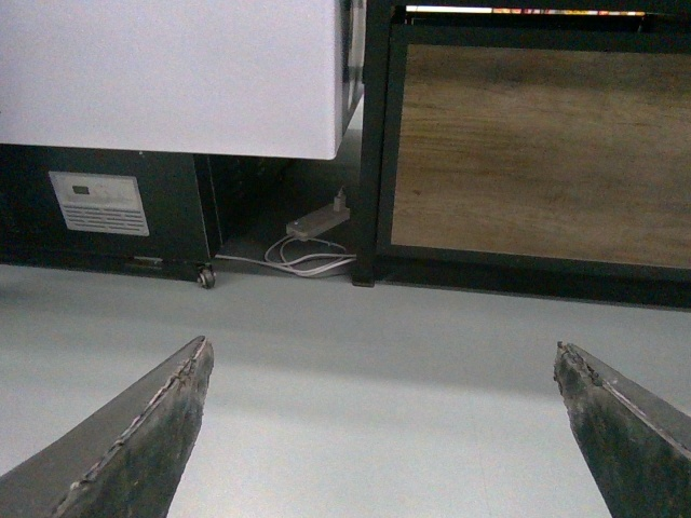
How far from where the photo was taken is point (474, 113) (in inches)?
32.46

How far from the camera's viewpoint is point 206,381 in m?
0.10

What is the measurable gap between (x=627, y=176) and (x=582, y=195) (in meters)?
0.09

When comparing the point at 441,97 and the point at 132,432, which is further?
the point at 441,97

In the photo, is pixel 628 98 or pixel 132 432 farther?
pixel 628 98

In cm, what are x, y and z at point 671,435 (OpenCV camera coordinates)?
(5.3, 2.8, 6.9)

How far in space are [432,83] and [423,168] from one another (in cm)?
16.6

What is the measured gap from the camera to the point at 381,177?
0.90 metres

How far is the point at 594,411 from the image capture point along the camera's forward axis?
86 mm

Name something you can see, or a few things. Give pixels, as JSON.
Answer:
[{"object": "floor", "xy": [346, 410]}]

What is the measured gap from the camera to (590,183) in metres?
0.86

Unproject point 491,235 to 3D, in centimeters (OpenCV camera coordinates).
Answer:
(32.5, -6.2, 95.1)

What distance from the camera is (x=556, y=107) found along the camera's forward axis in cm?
79.9

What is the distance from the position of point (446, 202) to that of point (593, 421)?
0.87m

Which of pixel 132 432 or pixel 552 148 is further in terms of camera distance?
pixel 552 148

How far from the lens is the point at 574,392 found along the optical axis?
0.303 ft

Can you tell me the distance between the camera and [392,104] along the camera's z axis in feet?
2.71

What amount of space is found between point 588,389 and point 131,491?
8.8 cm
